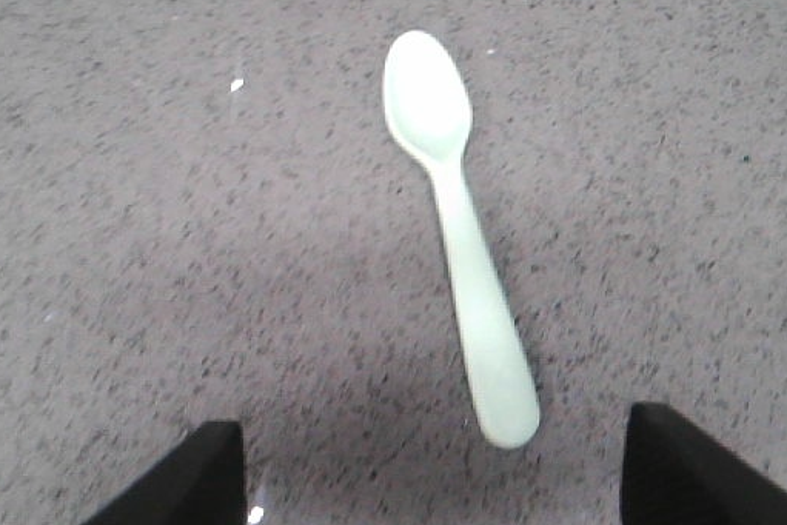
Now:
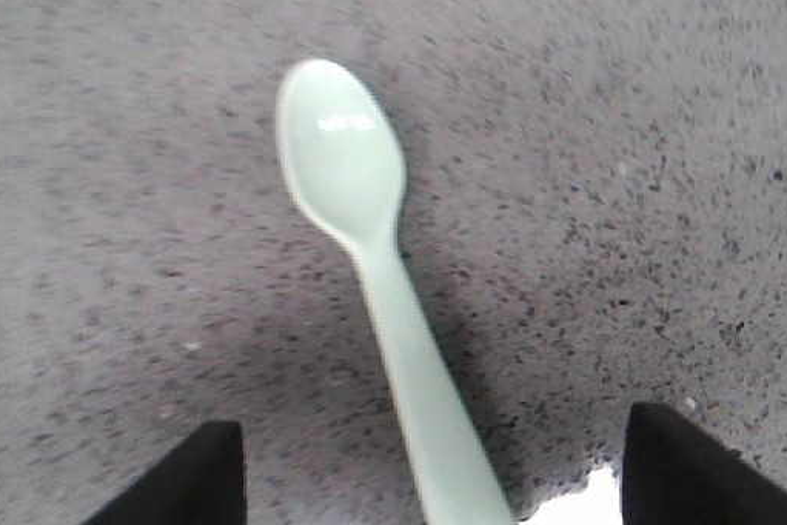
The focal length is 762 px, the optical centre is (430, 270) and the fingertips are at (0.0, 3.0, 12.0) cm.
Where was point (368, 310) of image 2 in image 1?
[437, 210]
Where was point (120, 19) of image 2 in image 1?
out of view
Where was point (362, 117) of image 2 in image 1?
[445, 73]
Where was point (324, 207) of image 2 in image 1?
[411, 133]
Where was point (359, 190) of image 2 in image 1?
[438, 125]
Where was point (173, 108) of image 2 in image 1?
[303, 59]
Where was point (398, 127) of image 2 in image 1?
[468, 89]
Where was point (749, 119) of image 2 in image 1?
[727, 116]
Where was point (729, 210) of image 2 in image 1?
[709, 179]
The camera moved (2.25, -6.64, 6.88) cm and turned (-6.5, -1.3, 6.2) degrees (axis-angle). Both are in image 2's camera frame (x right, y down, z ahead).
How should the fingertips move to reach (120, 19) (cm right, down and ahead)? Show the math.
Match in image 1: out of view, so can't triangulate
Estimated depth ≈ 23.9 cm
Right of the camera = (x - centre x) * depth / focal length = (120 - 430) * 23.9 / 762 = -9.7 cm
Down from the camera = (y - centre y) * depth / focal length = (19 - 270) * 23.9 / 762 = -7.9 cm
From the fingertips = (right, down, depth) - fingertips = (-9.7, -7.9, 23.9) - (0.0, 3.0, 12.0) = (-9.7, -10.9, 11.9) cm
Between the fingers? no
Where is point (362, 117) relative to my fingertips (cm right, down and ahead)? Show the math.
Match in image 1: (445, 73)
Lens distortion: small
Corrected for the turn = (445, 73) rotated by (6.5, 1.3, -6.2) degrees = (436, -24)
Shift in y = -24 - 117 = -141 px
Pixels from centre = -24 - 270 = -294 px
Depth = (focal length * move down - pixels from centre * move ahead) / shift = (762 * (-6.64) - (-294) * 6.88) / (-141) = (-5059.68 - (-2022.72)) / (-141) = -3036.96 / (-141) = 21.5 cm
Right of the camera = (x - centre x) * depth / focal length = (362 - 430) * 21.5 / 762 = -1.9 cm
Down from the camera = (y - centre y) * depth / focal length = (117 - 270) * 21.5 / 762 = -4.3 cm
From the fingertips = (right, down, depth) - fingertips = (-1.9, -4.3, 21.5) - (0.0, 3.0, 12.0) = (-1.9, -7.3, 9.5) cm
Between the fingers? no
